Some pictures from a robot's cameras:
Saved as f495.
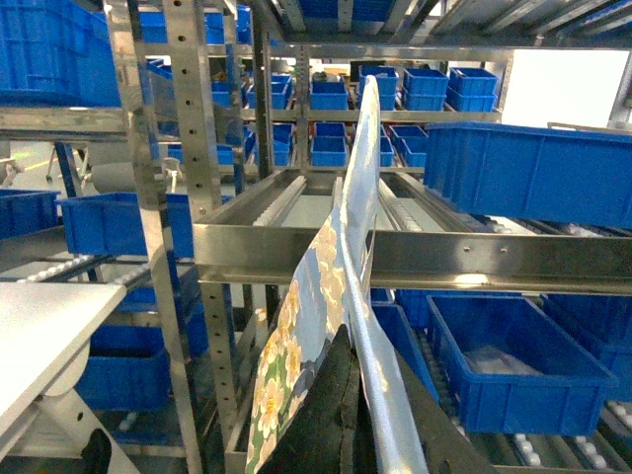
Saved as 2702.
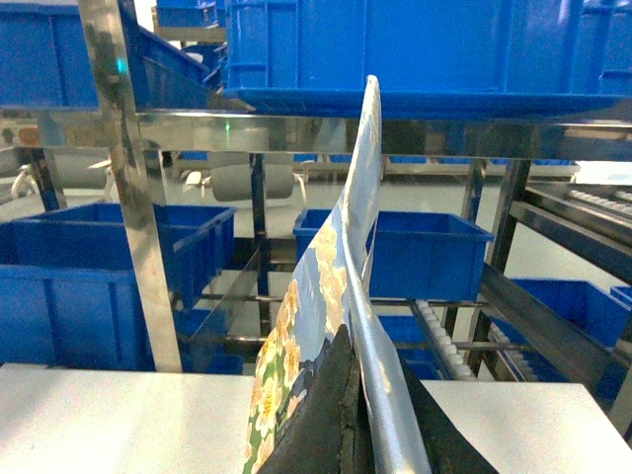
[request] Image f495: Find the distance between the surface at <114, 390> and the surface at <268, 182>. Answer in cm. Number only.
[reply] 71.7
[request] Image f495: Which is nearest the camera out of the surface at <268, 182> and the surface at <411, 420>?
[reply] surface at <411, 420>
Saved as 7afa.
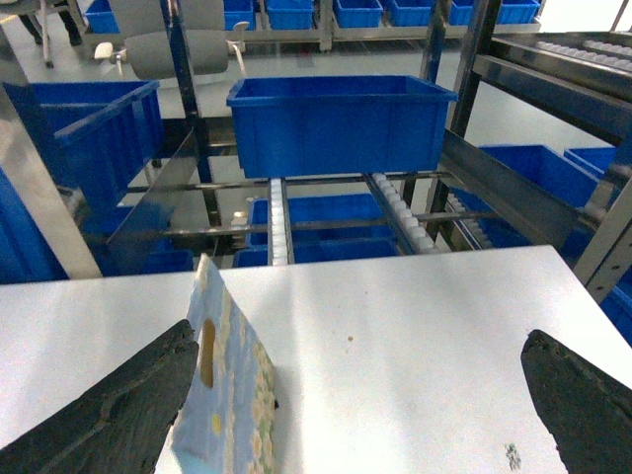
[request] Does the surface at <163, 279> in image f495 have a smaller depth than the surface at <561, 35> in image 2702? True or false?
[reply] false
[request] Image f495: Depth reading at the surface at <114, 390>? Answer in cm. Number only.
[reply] 107.8
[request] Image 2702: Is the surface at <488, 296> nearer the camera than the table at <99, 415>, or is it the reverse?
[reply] table at <99, 415>
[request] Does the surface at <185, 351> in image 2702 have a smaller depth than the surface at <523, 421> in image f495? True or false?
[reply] true
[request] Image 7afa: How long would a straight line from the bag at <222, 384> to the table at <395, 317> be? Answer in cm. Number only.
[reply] 22.9
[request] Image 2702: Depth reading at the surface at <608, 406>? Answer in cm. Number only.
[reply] 59.5
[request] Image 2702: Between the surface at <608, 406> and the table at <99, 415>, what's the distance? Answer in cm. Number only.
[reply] 71.7
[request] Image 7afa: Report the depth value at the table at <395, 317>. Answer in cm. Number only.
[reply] 41.9
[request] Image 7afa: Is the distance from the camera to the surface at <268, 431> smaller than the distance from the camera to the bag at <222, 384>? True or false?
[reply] false
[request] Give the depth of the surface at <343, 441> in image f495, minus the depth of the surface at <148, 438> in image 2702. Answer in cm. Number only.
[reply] -40.1
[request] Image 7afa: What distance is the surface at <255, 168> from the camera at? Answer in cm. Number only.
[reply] 84.4
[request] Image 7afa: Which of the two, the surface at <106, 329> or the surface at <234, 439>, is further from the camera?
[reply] surface at <106, 329>
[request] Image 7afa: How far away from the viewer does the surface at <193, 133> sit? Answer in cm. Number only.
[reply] 101.7
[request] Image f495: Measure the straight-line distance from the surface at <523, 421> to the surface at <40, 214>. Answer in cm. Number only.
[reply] 163.4
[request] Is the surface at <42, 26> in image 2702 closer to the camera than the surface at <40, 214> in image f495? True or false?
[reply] true
